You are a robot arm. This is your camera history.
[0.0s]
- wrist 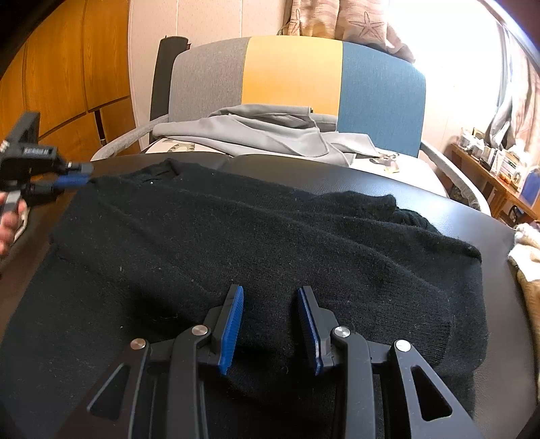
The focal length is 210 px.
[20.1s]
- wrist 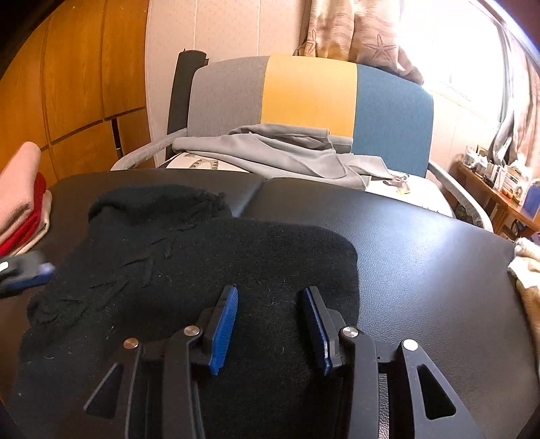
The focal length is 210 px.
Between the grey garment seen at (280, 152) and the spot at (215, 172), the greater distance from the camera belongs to the grey garment seen at (280, 152).
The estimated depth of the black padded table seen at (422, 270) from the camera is 195 millimetres.
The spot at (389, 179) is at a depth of 582 millimetres.
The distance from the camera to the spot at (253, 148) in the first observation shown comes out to 559 millimetres.
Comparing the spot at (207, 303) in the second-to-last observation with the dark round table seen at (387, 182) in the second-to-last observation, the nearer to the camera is the spot at (207, 303) in the second-to-last observation.
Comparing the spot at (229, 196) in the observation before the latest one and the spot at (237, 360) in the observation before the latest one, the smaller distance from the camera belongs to the spot at (237, 360) in the observation before the latest one.
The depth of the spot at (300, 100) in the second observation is 700 millimetres.
